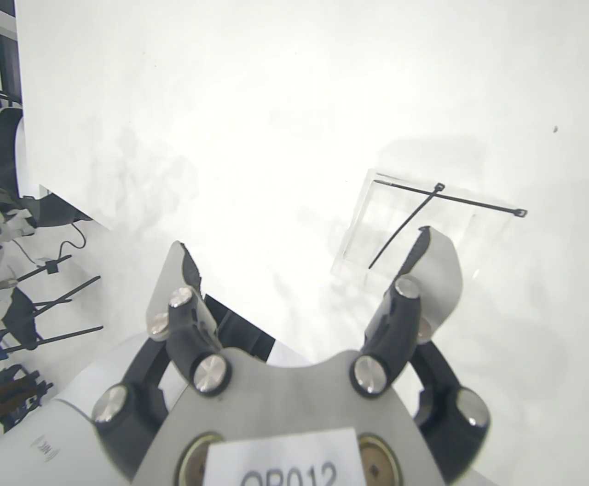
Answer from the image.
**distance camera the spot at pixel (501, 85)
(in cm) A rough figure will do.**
15 centimetres

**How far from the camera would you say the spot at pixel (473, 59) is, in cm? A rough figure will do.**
15 centimetres

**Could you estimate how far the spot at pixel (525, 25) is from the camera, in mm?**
139 millimetres

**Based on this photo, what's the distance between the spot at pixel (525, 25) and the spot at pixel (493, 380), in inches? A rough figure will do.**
11 inches

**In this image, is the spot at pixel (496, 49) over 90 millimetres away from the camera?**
yes

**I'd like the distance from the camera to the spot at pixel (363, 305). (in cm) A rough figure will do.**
21 centimetres

